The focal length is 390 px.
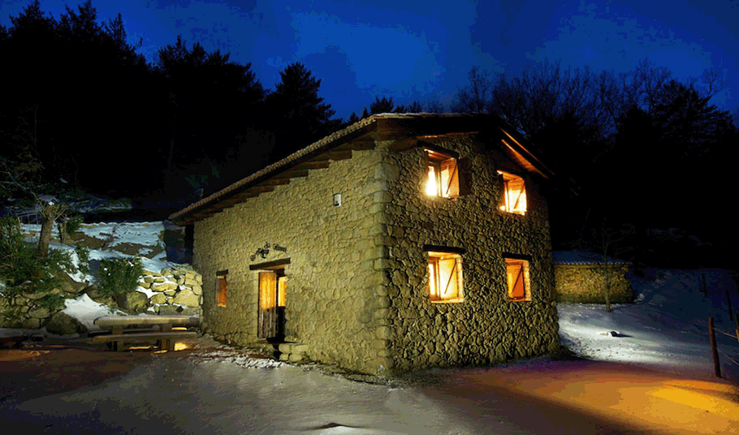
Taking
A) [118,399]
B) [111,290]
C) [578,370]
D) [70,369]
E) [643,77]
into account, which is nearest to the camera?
[118,399]

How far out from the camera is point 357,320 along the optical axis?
285 inches

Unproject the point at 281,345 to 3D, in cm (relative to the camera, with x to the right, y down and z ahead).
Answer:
(-190, 275, 848)

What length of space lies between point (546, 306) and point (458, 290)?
140 inches

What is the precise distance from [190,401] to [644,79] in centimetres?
3468

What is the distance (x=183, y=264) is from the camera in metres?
14.3

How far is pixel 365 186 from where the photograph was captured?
7.55 meters

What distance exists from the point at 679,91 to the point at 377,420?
33829 mm

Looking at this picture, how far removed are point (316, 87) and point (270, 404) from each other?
2370 cm

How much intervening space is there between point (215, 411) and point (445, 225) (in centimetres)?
541

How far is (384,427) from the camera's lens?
423 cm

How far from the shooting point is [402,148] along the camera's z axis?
7582 millimetres

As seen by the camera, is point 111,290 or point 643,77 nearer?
point 111,290

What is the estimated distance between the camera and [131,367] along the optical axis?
7.11 meters

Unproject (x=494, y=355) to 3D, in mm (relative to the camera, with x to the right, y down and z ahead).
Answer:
(2760, 3028, 8664)

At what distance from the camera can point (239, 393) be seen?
5.62 meters

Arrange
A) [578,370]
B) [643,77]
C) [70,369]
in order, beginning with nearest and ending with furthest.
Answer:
[70,369] → [578,370] → [643,77]

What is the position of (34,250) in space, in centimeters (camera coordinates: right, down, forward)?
(-954, 94, 1122)

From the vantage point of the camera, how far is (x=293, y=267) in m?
8.97

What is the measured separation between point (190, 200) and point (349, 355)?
16769 mm

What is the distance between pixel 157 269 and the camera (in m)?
13.1

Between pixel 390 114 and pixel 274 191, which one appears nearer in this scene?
pixel 390 114

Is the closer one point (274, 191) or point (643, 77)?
point (274, 191)
